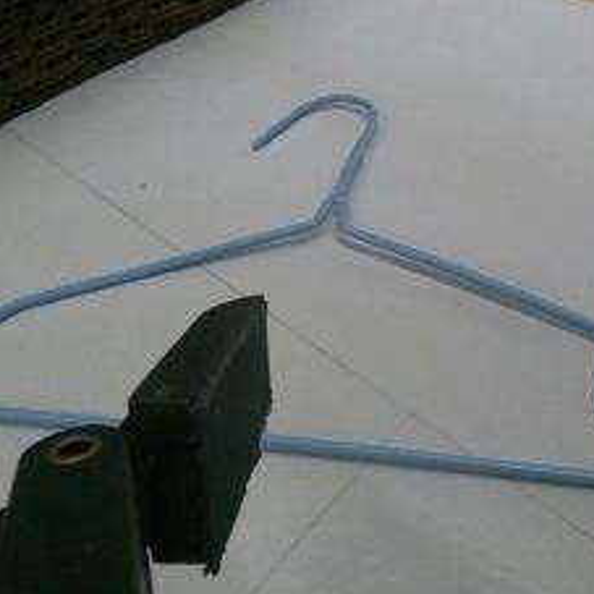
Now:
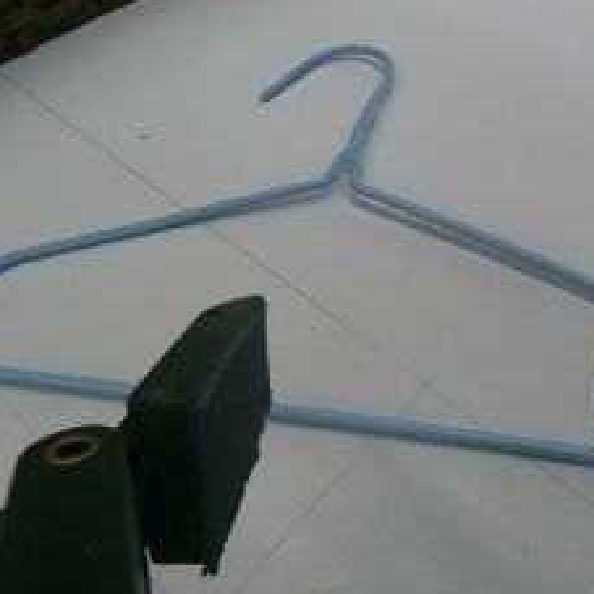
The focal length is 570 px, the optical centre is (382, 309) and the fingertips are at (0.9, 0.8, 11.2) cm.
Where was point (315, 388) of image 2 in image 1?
[307, 420]
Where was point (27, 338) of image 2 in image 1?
[34, 379]
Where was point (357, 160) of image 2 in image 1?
[344, 203]
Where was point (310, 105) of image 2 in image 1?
[299, 153]
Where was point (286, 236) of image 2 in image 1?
[279, 277]
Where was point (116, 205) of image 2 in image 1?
[118, 251]
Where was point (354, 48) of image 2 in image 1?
[340, 97]
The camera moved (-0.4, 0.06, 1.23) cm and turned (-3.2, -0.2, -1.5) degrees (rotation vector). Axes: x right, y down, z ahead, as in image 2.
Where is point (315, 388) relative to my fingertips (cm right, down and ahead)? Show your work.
Same point in image 1: (307, 420)
Lens distortion: small
Corrected for the turn = (307, 420) rotated by (3.2, 0.2, 1.5) degrees = (307, 385)
Parallax in x = 307 − 315 = -8 px, too small to triangulate
Depth ≈ 18.1 cm
Right of the camera = (x − centre x) × depth / focal length = (315 − 382) × 18.1 / 570 = -2.1 cm
Down from the camera = (y − centre y) × depth / focal length = (388 − 309) × 18.1 / 570 = 2.5 cm
Offset = (right, down, depth) − fingertips = (-2.1, 2.5, 18.1) − (0.9, 0.8, 11.2) = (-3.0, 1.7, 6.9) cm
Between the fingers? no
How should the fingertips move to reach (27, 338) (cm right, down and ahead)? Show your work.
Same point in image 1: (34, 379)
Lens distortion: small
Corrected for the turn = (34, 379) rotated by (3.2, 0.2, 1.5) degrees = (37, 338)
Parallax in x = 37 − 27 = 10 px
Pixels from centre = 37 − 382 = -345 px
Depth = (focal length × move right − pixels from centre × move ahead) / parallax = (570 × (-0.4) − (-345) × 1.23) / 10 = (-228 − (-424.35)) / 10 = 196.35 / 10 = 19.6 cm
Right of the camera = (x − centre x) × depth / focal length = (27 − 382) × 19.6 / 570 = -12.2 cm
Down from the camera = (y − centre y) × depth / focal length = (338 − 309) × 19.6 / 570 = 1.0 cm
Offset = (right, down, depth) − fingertips = (-12.2, 1.0, 19.6) − (0.9, 0.8, 11.2) = (-13.1, 0.2, 8.4) cm
Between the fingers? no
